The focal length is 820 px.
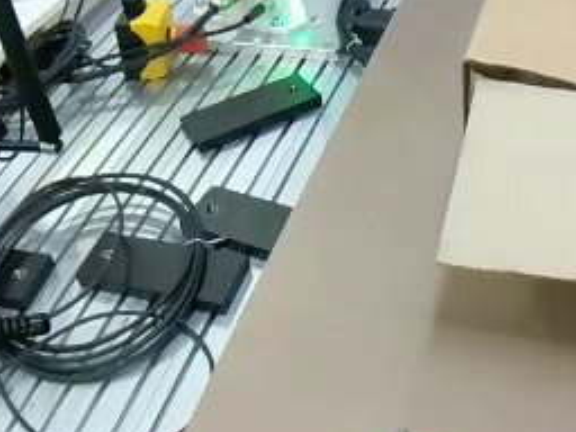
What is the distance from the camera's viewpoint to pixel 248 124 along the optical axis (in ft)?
2.860

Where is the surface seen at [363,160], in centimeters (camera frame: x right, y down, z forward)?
(5.4, -4.0, 58.1)

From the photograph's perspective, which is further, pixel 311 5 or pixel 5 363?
pixel 311 5

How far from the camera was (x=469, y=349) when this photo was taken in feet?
1.447

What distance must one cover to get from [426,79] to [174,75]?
42.7cm

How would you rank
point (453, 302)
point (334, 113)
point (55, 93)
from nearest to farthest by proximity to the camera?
point (453, 302), point (334, 113), point (55, 93)

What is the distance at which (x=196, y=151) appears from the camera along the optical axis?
866mm

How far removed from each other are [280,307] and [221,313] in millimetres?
207

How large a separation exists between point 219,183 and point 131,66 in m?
0.227

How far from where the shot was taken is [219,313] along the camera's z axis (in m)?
0.684

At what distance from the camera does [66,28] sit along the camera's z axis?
3.312 feet

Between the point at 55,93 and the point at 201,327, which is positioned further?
the point at 55,93

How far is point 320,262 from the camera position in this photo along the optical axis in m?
0.509

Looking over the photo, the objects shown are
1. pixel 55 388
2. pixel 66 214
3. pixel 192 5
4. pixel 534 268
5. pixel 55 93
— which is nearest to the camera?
pixel 534 268

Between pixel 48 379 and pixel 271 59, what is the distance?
0.501 m

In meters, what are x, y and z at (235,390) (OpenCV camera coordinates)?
(-0.030, 0.097, 0.442)

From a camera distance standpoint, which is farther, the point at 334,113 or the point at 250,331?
the point at 334,113

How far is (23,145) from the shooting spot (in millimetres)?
792

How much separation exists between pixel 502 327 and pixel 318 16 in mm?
643

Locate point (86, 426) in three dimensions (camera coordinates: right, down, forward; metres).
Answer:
(-0.163, 0.166, 0.615)

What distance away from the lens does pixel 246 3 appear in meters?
0.996

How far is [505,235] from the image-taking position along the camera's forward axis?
0.378 meters

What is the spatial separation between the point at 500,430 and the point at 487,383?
0.102 ft
